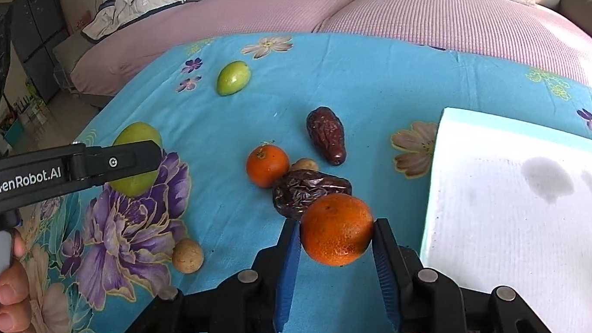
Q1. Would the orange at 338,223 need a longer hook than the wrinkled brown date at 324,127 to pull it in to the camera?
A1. no

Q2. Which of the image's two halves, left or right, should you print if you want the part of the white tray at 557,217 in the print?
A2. right

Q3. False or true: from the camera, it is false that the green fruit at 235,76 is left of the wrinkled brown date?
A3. false

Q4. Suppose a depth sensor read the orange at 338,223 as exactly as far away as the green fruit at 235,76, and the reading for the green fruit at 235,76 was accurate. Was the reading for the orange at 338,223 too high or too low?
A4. too high

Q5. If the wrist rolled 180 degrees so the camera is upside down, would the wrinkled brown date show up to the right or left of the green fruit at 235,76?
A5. left

